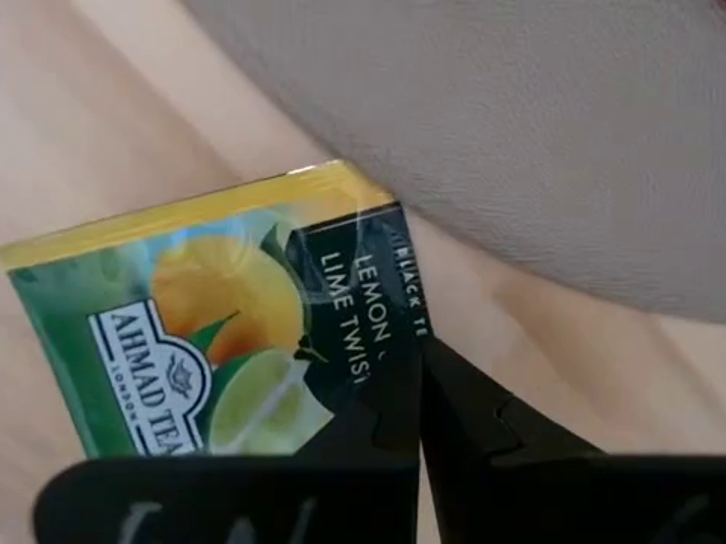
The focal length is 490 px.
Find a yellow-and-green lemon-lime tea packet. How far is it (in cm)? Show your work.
Pixel: (224, 302)
Opposite edges: (55, 372), (419, 280)
Size in pixels = sqrt((419 - 55)**2 + (372 - 280)**2) = 375 px
Physical size ~ 7.6 cm
Depth = focal length * physical size / size in pixels = 490 * 7.6 / 375 = 9.9 cm
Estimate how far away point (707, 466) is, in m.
0.035
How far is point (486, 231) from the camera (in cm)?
10.4
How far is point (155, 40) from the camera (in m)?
0.092
